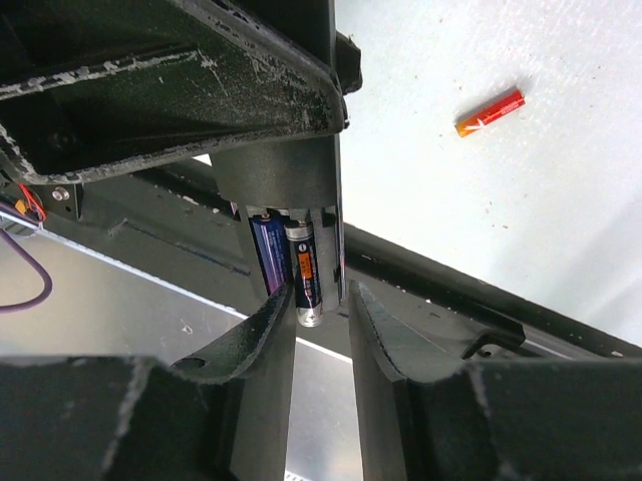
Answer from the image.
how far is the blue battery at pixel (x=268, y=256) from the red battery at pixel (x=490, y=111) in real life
19.0 cm.
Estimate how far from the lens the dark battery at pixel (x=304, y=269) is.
14.0 cm.
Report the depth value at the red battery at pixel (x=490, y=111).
24.9 cm.
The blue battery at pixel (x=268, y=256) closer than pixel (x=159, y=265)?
Yes.
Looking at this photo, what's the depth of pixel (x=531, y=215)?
29.3 cm.
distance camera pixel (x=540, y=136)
25.8 cm.
